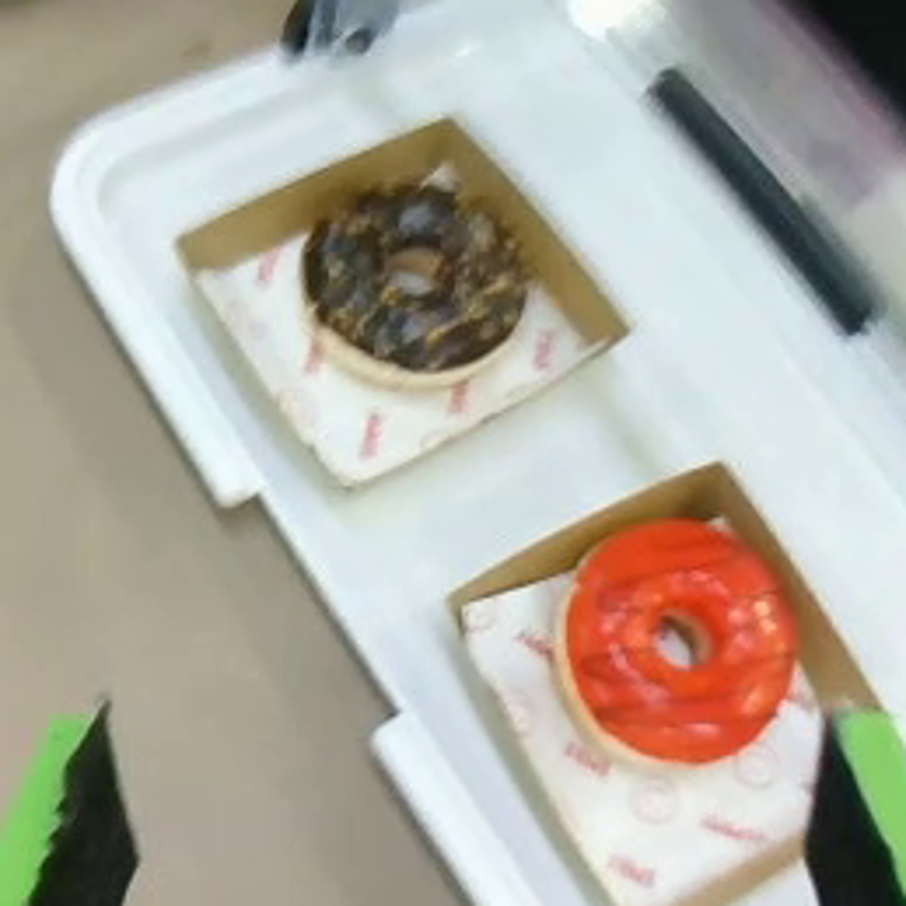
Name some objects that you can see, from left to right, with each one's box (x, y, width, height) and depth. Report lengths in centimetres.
1. cardboard tray: [178, 119, 452, 332]; 52.1 cm
2. chocolate donut: [301, 182, 227, 203]; 50.8 cm
3. red frosted donut: [556, 521, 242, 242]; 46.3 cm

